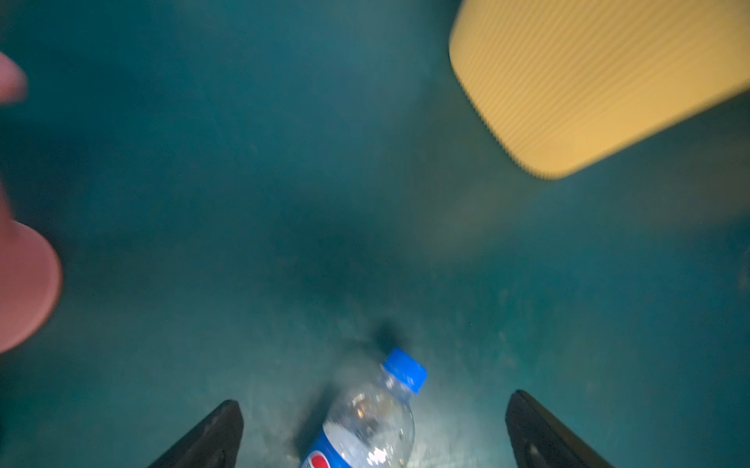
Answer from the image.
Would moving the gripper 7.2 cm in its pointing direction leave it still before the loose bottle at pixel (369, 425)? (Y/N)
N
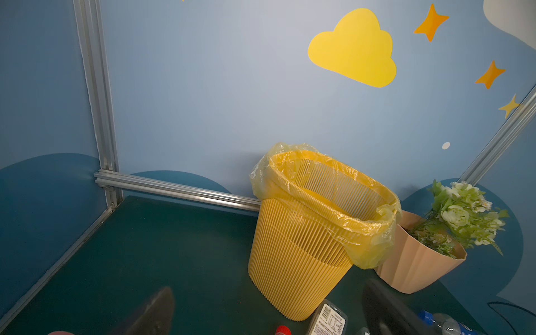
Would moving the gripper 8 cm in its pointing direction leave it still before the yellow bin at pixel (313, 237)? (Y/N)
Y
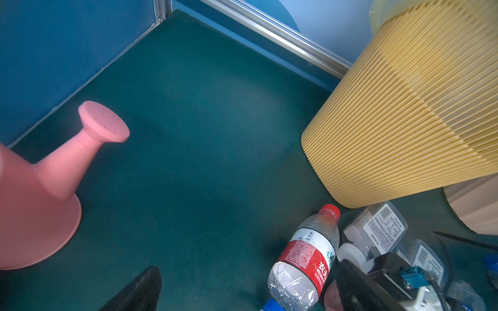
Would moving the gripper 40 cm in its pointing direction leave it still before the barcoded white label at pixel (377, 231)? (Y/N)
N
